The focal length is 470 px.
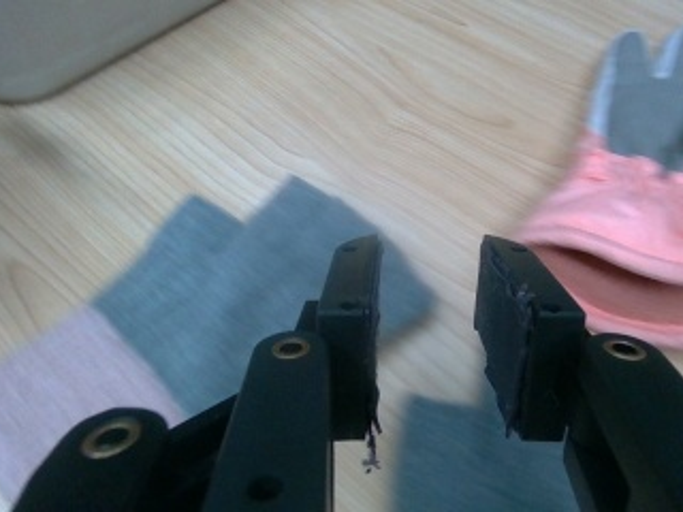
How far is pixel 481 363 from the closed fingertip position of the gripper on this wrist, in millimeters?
87

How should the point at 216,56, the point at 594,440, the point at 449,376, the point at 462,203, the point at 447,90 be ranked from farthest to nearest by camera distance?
the point at 216,56
the point at 447,90
the point at 462,203
the point at 449,376
the point at 594,440

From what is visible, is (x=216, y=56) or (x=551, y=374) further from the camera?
(x=216, y=56)

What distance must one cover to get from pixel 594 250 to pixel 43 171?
0.26 meters

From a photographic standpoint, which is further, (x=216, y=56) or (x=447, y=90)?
(x=216, y=56)

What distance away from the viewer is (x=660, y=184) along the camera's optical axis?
174mm

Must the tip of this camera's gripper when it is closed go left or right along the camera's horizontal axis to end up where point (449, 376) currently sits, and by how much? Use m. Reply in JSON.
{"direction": "right", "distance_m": 0.023}

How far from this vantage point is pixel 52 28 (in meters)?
0.25

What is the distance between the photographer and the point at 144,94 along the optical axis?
0.27 m

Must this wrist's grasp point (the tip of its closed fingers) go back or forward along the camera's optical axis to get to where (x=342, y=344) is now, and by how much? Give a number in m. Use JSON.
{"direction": "back", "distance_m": 0.037}

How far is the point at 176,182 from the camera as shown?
23.8 cm

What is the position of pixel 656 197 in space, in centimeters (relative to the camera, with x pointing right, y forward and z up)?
(12.2, 16.8, 2.3)

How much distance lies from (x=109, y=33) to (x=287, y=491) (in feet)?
0.98

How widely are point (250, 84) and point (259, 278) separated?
0.14m

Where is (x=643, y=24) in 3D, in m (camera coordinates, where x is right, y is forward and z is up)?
(0.204, 0.294, 0.157)

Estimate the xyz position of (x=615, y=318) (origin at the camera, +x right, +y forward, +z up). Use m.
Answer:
(0.109, 0.175, -0.025)

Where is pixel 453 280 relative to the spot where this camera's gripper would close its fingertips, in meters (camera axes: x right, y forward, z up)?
(0.030, 0.090, -0.004)

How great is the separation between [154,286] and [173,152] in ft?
0.28

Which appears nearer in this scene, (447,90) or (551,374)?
(551,374)

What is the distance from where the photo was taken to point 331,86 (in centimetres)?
27.1

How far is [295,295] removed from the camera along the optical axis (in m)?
0.19

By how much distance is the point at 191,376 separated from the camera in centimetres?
17.1

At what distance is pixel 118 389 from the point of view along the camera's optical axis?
0.18 meters

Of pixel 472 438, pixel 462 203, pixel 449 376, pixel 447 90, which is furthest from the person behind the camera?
pixel 447 90

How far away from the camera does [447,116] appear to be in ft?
0.83

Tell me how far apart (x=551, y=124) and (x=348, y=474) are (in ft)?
0.68

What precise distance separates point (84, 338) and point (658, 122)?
26.2 cm
